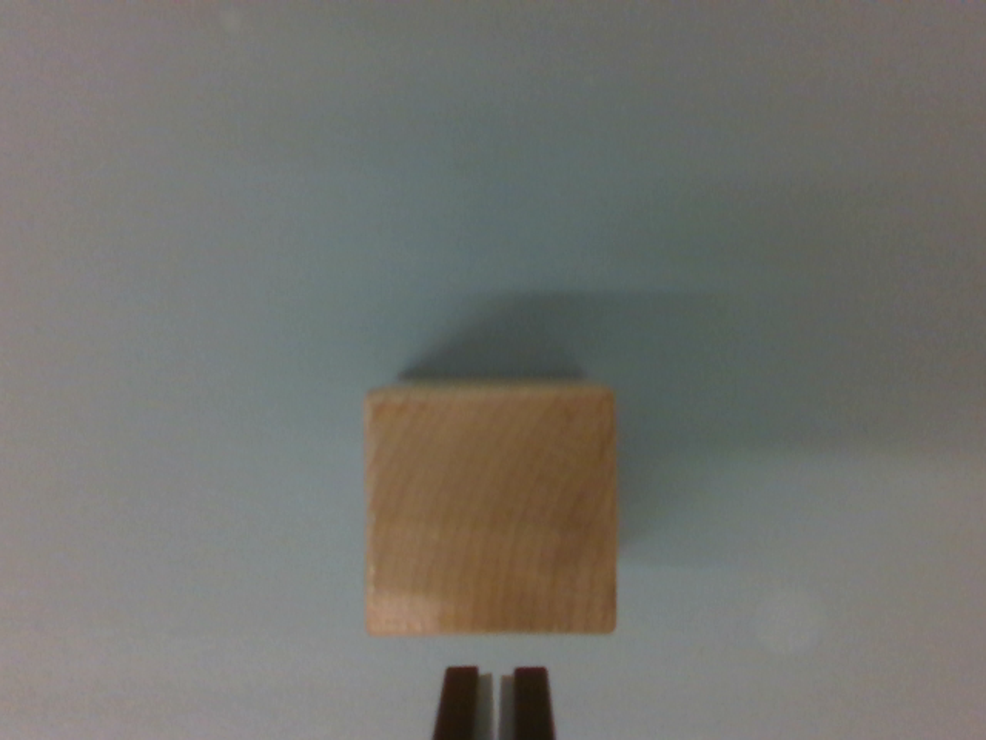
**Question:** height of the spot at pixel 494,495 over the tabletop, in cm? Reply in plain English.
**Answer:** It's 4.4 cm up.

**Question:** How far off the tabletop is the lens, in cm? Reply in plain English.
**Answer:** It's 20.5 cm up.

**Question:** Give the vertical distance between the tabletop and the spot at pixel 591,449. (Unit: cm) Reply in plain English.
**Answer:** Its height is 4.4 cm.

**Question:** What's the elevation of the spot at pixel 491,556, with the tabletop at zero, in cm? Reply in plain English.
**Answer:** It's 4.4 cm up.

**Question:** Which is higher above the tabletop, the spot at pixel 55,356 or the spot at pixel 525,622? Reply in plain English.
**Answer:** The spot at pixel 525,622 is higher.

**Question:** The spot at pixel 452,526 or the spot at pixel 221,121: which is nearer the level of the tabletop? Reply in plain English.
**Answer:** It's the spot at pixel 221,121.

